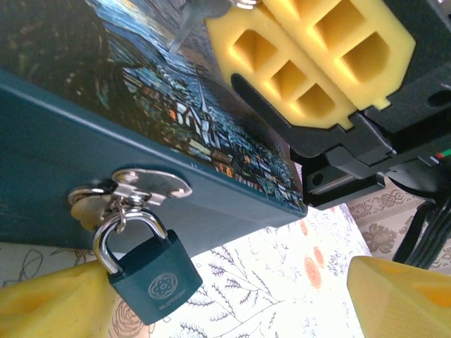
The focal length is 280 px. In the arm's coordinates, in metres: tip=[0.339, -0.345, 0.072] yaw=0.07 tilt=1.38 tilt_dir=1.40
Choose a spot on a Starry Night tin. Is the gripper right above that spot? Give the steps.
Starry Night tin: pixel (106, 141)
Spot straight below the gripper: (133, 309)
Gap right in the image ≈ -0.059 m
Gap up in the image ≈ 0.000 m
Image right, in the arm's axes = (cos(yaw), sin(yaw)) = (cos(0.07), sin(0.07)) = (0.998, 0.070)
Image up, in the arm's axes = (-sin(yaw), cos(yaw)) = (-0.070, 0.998)
Move = gap right * image right + gap up * image up = -0.059 * (0.998, 0.070) + 0.000 * (-0.070, 0.998) = (-0.059, -0.004) m
Goal = tip + move = (0.339, -0.345) + (-0.059, -0.004) = (0.280, -0.349) m
Distance to move = sqrt((-0.059)^2 + (-0.004)^2) = 0.059 m
Lined up (within 0.02 m)? 0.059 >= 0.02, so no
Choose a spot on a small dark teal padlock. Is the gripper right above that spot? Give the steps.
Small dark teal padlock: pixel (146, 273)
Spot straight below the gripper: (133, 309)
Gap right in the image ≈ -0.025 m (as if seen from straight overhead; perspective puts the point's pixel right of the landing spot)
Gap up in the image ≈ -0.007 m (as if seen from straight overhead; perspective puts the point's pixel above the landing spot)
Image right, in the arm's axes = (cos(yaw), sin(yaw)) = (cos(0.07), sin(0.07)) = (0.998, 0.070)
Image up, in the arm's axes = (-sin(yaw), cos(yaw)) = (-0.070, 0.998)
Move = gap right * image right + gap up * image up = -0.025 * (0.998, 0.070) + (-0.007) * (-0.070, 0.998) = (-0.024, -0.009) m
Goal = tip + move = (0.339, -0.345) + (-0.024, -0.009) = (0.315, -0.354) m
Distance to move = sqrt((-0.024)^2 + (-0.009)^2) = 0.026 m
Lined up (within 0.02 m)? 0.026 >= 0.02, so no
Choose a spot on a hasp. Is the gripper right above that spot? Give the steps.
Hasp: pixel (144, 184)
Spot straight below the gripper: (133, 309)
Gap right in the image ≈ -0.043 m (as if seen from straight overhead; perspective puts the point's pixel right of the landing spot)
Gap up in the image ≈ 0.004 m
Image right, in the arm's axes = (cos(yaw), sin(yaw)) = (cos(0.07), sin(0.07)) = (0.998, 0.070)
Image up, in the arm's axes = (-sin(yaw), cos(yaw)) = (-0.070, 0.998)
Move = gap right * image right + gap up * image up = -0.043 * (0.998, 0.070) + 0.004 * (-0.070, 0.998) = (-0.043, 0.001) m
Goal = tip + move = (0.339, -0.345) + (-0.043, 0.001) = (0.296, -0.344) m
Distance to move = sqrt((-0.043)^2 + 0.001^2) = 0.043 m
Lined up (within 0.02 m)? 0.043 >= 0.02, so no
